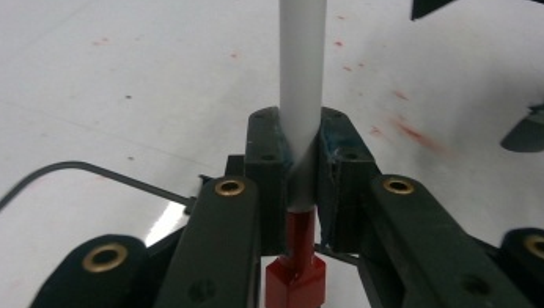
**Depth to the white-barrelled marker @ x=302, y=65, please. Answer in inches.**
2.8 inches.

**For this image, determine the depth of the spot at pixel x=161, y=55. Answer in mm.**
207 millimetres.

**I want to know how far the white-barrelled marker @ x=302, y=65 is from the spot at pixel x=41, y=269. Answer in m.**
0.115 metres.

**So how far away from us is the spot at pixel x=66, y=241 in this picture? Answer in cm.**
12.6 centimetres.

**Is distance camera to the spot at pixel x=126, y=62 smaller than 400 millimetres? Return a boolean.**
True

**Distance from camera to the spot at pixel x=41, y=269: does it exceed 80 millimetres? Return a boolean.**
True

